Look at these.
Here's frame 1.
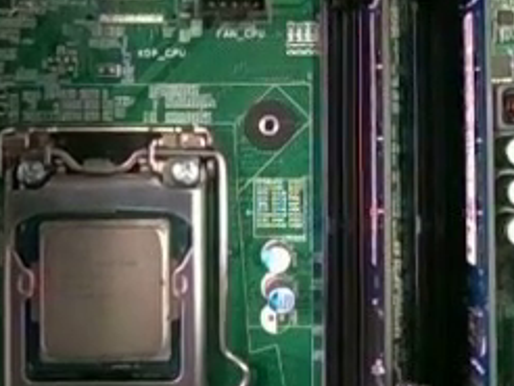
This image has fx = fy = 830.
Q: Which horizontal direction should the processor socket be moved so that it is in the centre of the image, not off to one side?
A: right
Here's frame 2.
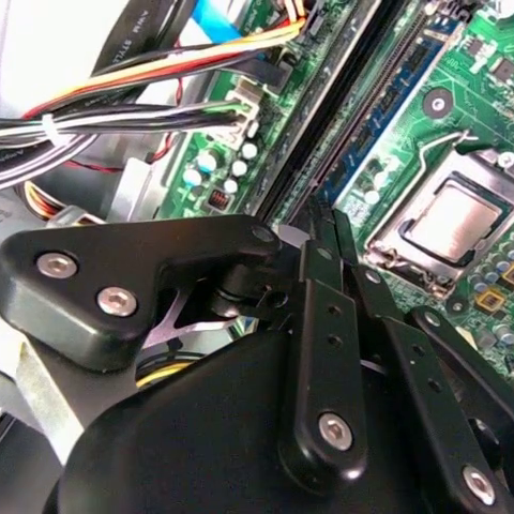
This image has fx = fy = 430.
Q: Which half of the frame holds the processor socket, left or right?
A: right
